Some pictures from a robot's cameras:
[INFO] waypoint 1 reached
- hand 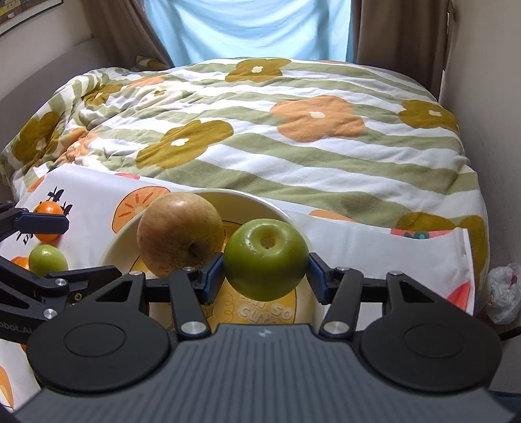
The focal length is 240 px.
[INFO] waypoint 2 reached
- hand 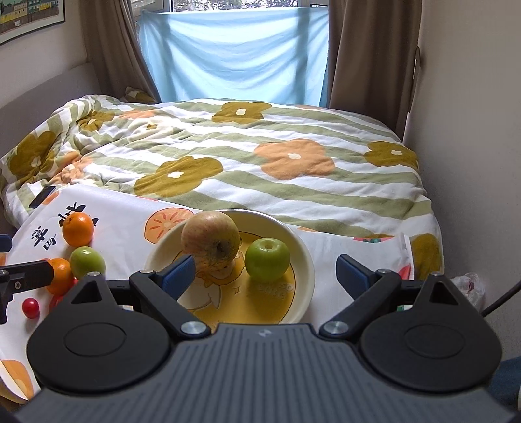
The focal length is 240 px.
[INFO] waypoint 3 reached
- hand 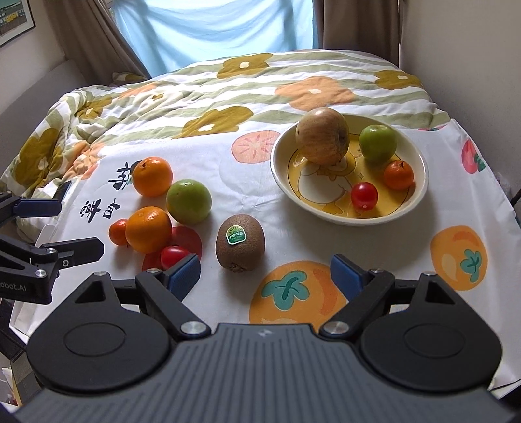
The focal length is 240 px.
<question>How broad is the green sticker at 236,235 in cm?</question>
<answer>2.0 cm or so.</answer>
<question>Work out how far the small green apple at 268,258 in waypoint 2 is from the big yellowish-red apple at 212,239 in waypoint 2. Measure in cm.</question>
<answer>Best guess: 6.5 cm.</answer>
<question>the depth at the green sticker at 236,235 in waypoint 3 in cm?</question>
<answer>Roughly 22.7 cm.</answer>
